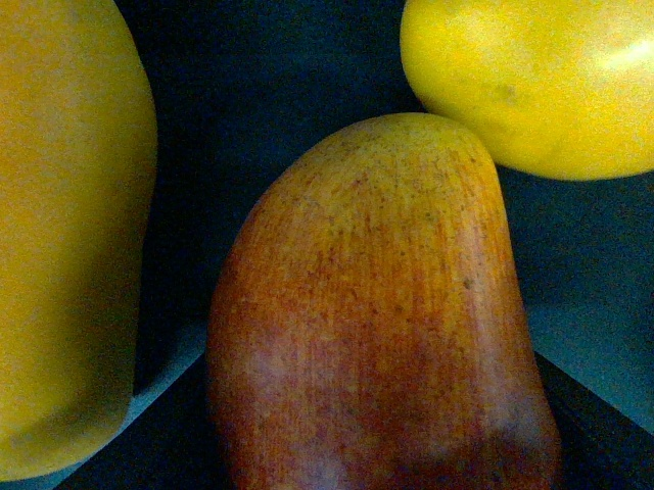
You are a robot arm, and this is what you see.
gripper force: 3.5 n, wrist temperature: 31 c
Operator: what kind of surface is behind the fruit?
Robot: a dark, bluish surface
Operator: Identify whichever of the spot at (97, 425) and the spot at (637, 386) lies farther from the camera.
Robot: spot at (637, 386)
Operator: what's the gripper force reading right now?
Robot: 3.5 n
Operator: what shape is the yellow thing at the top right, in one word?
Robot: oval
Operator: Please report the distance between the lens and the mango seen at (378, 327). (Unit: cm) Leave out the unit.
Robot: 6
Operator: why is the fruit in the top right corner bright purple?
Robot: it isn't purple, the fruit in the top right corner is yellow.
